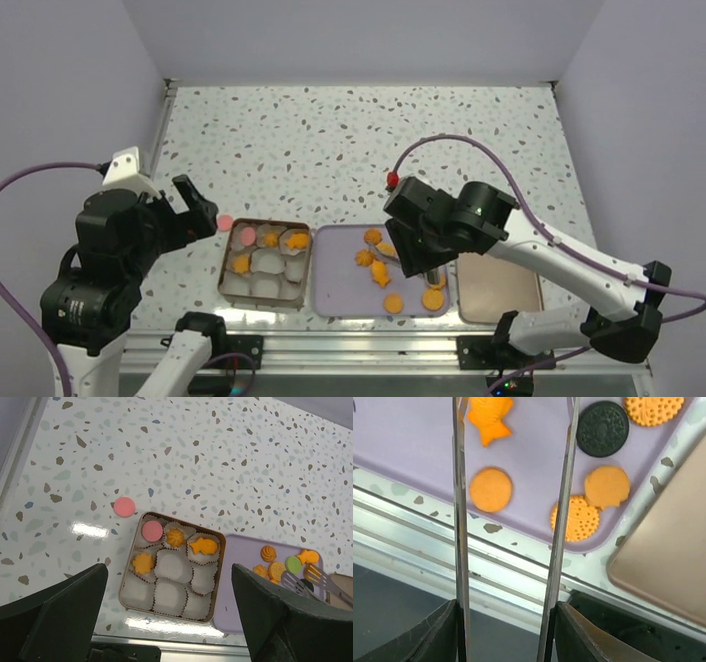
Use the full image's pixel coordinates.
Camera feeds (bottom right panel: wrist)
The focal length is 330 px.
Query: Estimate how far the orange fish-shaped cookie located at (489,404) sits to the left or right of the gripper tips.
Result: left 0.016 m
Query: how far is the dotted orange round located at (575,518) in front of gripper along the direction its pointing
Result: 0.162 m
Query: hand lined up w/ the plain orange disc located at (489,489) to within 0.041 m?
Result: no
Query: fingertips to the plain orange disc located at (489,489), forward component along the approach axis only?
Result: 0.179 m
Query: Lateral offset direction of the dotted orange round located at (575,518) relative to the TCP: left or right?
Result: right
Query: Is the black disc located at (602,427) left or right of the robot hand?
Result: right
Query: From the fingertips, how far forward (along the gripper axis) is the flat lilac plastic tray located at (387,417)?
Result: 0.214 m
Query: Tell me the along-axis distance from the gripper's tips to the black disc located at (602,427).
Result: 0.188 m
